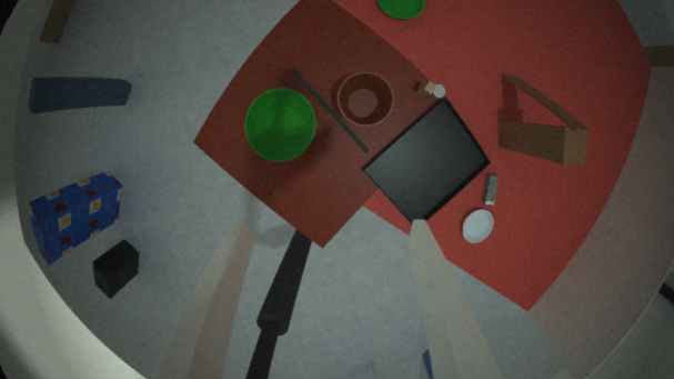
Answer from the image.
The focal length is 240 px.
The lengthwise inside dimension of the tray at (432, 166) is 210 millimeters.
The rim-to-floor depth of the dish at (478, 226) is 13 millimeters.
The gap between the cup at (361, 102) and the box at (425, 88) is 64 millimeters.
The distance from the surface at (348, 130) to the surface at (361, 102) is 58 millimeters.
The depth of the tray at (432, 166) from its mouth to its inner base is 21 millimeters.
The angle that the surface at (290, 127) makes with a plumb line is 90°.
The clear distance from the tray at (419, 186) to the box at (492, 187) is 23 millimeters.
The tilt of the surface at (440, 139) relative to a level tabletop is 0°.
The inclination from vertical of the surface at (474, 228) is 90°.
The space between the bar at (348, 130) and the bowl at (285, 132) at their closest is 26 millimeters.
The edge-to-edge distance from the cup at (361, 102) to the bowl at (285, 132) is 49 millimeters.
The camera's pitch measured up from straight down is 16°.
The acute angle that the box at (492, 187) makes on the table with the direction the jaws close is 87°.
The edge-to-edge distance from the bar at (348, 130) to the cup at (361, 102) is 18 millimeters.
